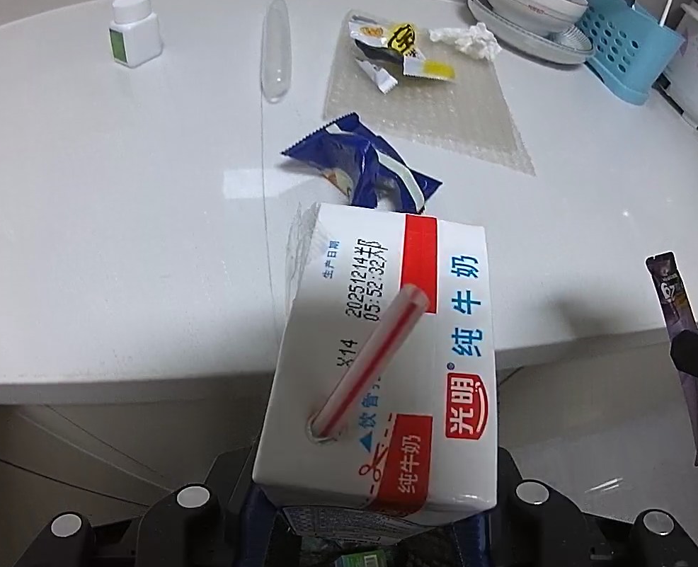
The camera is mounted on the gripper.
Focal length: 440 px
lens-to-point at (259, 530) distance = 7.2 cm
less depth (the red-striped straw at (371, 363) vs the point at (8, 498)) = the red-striped straw at (371, 363)
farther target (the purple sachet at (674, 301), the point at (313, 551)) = the point at (313, 551)
